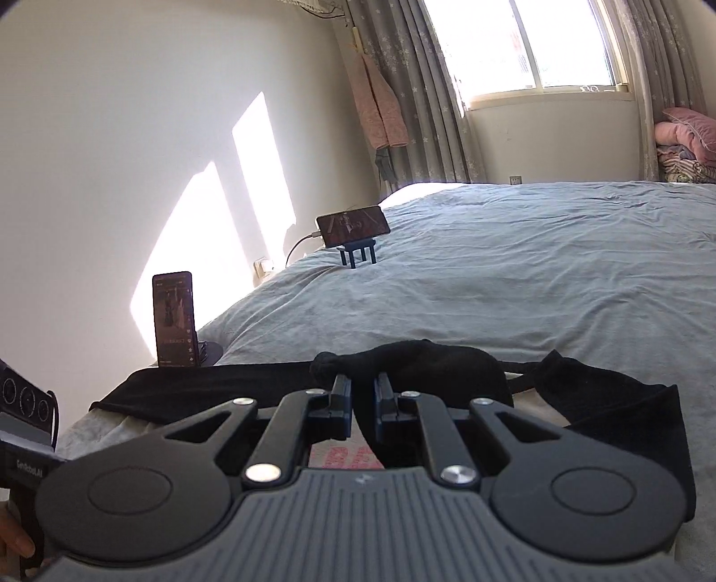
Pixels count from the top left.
[INFO] front-most of the pale blue bed sheet @ (492, 269), pixel (377, 241): pale blue bed sheet @ (492, 269)
[INFO] the small stand @ (358, 246) z-depth (centimetres): 73
[INFO] measured depth of pixel (239, 276) (centimetres): 143
